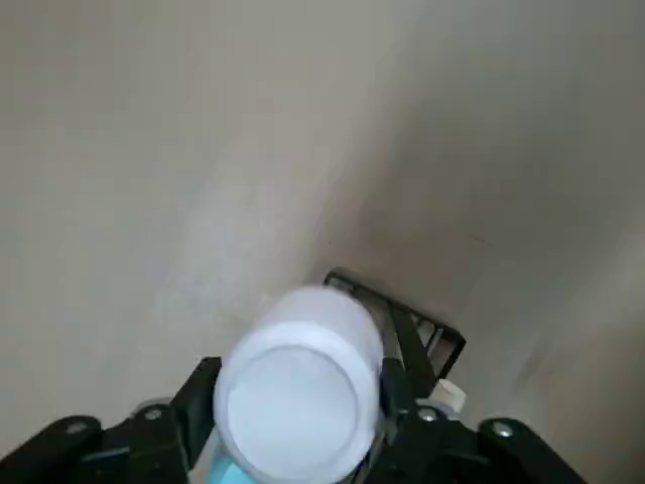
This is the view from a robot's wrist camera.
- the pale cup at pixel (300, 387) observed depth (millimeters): 132
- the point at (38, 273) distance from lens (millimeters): 359
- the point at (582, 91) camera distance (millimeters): 315
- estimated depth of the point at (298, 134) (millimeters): 331
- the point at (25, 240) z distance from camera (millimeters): 355
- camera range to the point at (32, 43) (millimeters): 332
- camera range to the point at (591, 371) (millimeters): 343
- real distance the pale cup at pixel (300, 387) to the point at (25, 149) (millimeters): 360
